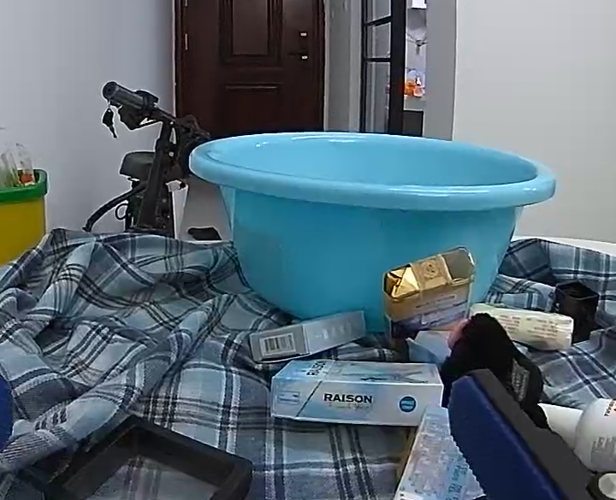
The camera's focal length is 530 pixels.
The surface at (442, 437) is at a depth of 21.5 cm.
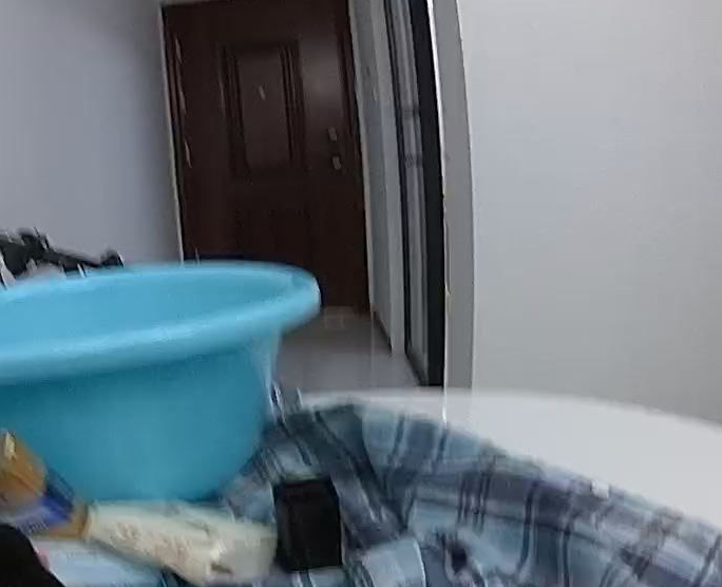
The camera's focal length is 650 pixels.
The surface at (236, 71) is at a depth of 395.5 cm.
